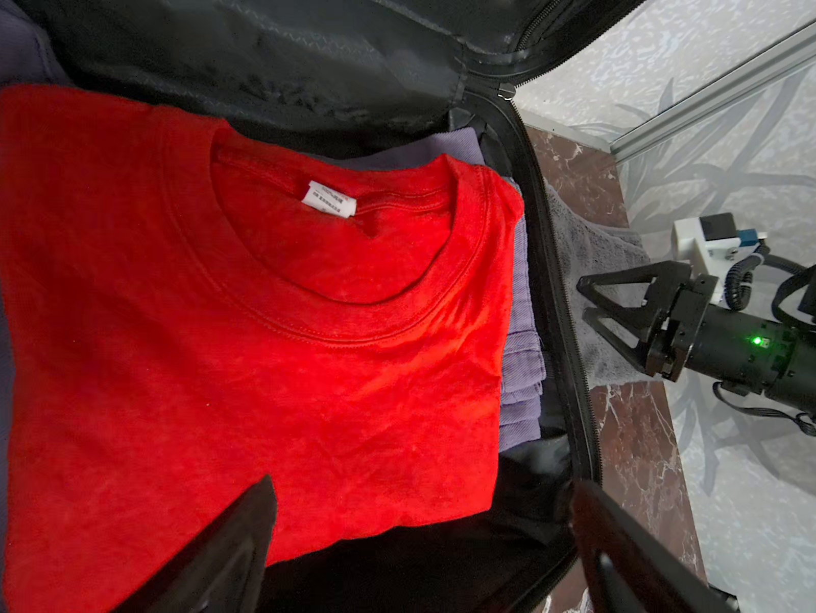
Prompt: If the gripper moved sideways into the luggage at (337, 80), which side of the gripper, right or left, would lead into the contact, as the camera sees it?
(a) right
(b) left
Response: b

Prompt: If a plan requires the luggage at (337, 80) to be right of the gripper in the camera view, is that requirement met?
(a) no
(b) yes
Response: a

